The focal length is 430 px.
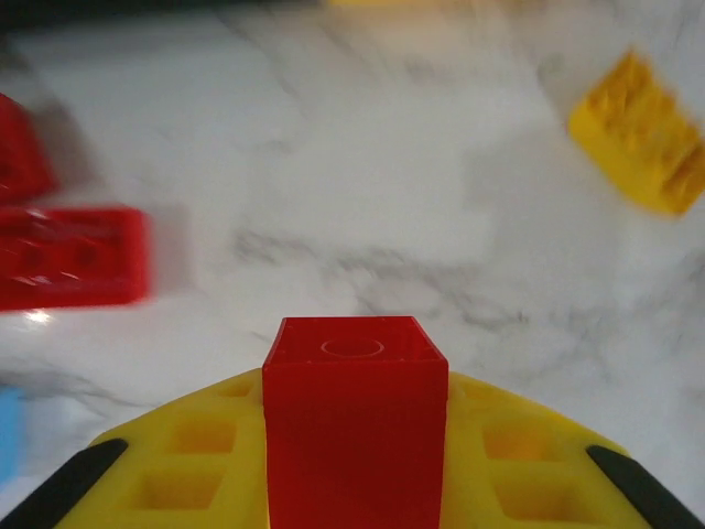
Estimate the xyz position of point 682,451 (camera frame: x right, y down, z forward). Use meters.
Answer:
(0.152, 0.087, 0.196)

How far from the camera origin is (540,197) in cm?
18.1

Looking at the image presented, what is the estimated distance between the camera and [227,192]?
16.2 centimetres

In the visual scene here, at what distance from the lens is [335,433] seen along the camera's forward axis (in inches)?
2.59

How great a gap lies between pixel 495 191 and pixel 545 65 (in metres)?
0.058

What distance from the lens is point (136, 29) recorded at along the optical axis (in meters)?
0.155

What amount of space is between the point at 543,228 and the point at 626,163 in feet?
0.130

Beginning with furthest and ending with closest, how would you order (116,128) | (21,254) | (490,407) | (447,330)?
(447,330), (116,128), (21,254), (490,407)

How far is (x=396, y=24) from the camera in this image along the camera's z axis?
0.556ft

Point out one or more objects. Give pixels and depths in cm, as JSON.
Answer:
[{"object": "yellow block", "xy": [638, 133], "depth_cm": 16.4}]

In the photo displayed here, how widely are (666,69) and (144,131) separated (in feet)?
0.725

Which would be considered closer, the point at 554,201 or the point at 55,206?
the point at 55,206

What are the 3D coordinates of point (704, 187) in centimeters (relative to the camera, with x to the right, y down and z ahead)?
(14.1, -3.0, 17.0)

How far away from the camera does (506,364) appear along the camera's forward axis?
18.1 cm

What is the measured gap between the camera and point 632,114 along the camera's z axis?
165 mm

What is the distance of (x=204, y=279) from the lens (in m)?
0.161

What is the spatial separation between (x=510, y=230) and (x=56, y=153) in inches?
6.91
